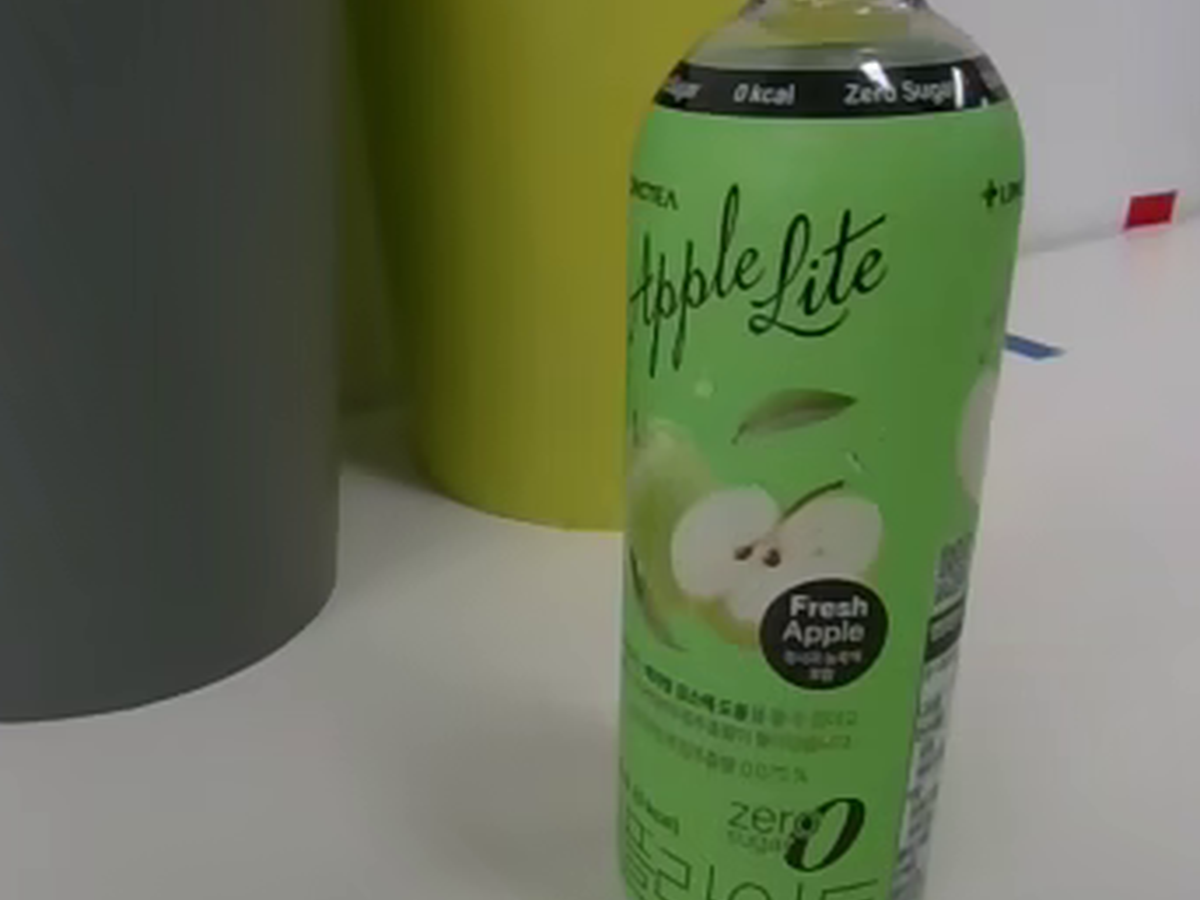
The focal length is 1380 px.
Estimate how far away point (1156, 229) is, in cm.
79.4
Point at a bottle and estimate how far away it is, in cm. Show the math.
Pixel: (827, 232)
Opposite edges: (631, 370), (995, 377)
Apparent size = √((995 - 631)² + (377 - 370)²) = 364 px
Actual size ≈ 5.8 cm
Depth = focal length × actual size / apparent size = 1380 × 5.8 / 364 = 22.0 cm
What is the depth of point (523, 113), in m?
0.397
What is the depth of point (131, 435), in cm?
34.0
